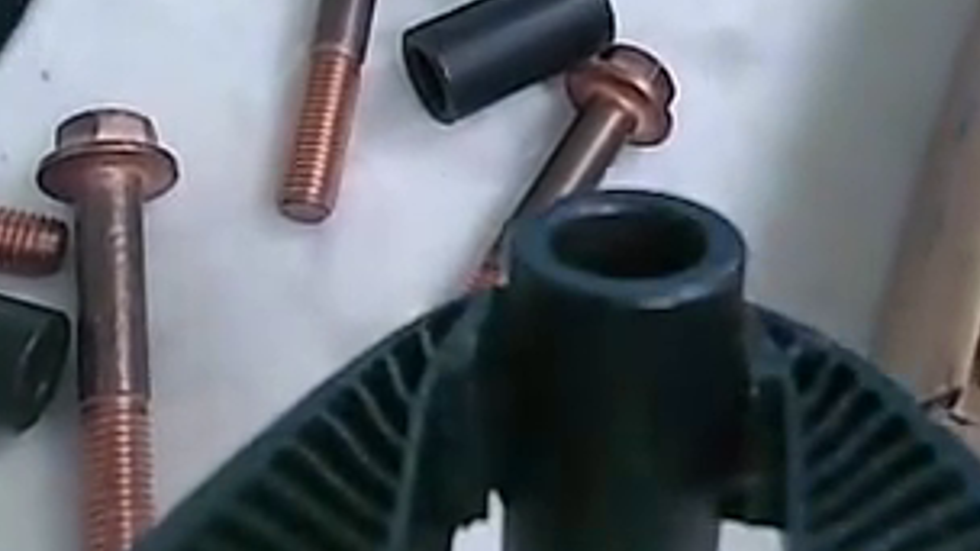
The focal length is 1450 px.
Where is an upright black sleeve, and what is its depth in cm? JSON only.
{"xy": [623, 307], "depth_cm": 11.6}
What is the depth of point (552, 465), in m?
0.123
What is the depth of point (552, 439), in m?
0.122
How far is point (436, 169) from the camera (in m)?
0.253
